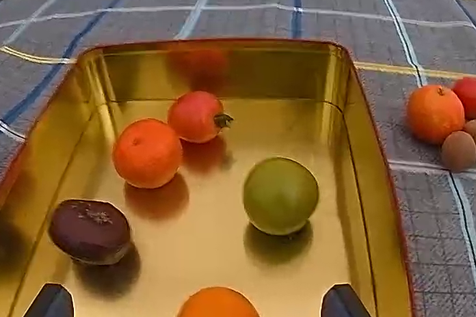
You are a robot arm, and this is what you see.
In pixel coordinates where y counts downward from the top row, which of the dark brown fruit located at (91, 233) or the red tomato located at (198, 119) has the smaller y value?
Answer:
the red tomato
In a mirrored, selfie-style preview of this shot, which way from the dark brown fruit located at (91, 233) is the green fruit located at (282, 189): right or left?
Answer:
left
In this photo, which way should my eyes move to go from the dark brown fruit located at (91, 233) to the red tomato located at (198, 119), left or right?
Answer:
right
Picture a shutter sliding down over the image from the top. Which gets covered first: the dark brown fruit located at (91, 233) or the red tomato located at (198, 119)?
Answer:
the red tomato
